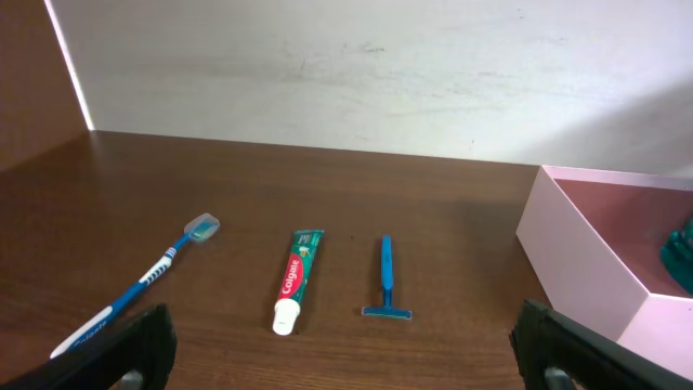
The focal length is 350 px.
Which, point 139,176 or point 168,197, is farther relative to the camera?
point 139,176

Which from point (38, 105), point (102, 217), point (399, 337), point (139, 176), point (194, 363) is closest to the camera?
point (194, 363)

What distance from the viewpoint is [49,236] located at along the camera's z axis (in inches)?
15.03

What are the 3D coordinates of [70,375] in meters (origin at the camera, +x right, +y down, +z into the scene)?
(-0.048, 0.031, 0.061)

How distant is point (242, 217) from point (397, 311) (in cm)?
22.8

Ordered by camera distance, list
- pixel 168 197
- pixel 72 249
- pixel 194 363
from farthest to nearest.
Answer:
pixel 168 197 → pixel 72 249 → pixel 194 363

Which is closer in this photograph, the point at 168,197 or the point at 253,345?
the point at 253,345

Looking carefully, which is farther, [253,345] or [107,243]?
[107,243]

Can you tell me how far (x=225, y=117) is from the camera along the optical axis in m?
0.622

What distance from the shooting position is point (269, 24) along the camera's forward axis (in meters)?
0.536

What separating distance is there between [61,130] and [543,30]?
31.19 inches

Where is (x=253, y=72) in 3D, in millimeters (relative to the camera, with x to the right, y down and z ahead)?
(-154, -203, 575)

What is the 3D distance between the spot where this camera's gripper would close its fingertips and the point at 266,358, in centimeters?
20.6

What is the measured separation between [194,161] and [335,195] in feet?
0.803

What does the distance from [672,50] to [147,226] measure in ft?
2.449

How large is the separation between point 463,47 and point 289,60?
27.0 centimetres

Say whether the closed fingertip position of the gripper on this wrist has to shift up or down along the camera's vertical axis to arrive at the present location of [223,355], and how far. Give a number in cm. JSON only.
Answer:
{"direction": "down", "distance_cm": 8.9}

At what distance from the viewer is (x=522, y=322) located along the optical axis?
0.092 meters

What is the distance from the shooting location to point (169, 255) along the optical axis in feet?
1.146

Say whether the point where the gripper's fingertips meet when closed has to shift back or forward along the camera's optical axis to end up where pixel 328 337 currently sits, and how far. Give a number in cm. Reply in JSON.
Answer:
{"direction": "forward", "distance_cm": 19.4}

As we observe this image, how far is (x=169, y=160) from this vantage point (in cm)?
56.0

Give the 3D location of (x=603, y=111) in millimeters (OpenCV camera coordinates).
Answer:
(406, -135, 553)

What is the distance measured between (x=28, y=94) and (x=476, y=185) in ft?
2.313

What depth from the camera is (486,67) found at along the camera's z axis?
537 mm

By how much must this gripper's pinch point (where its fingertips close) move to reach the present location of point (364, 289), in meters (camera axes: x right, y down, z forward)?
(0.017, 0.056, 0.242)

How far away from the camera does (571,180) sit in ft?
1.246

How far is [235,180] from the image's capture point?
0.513m
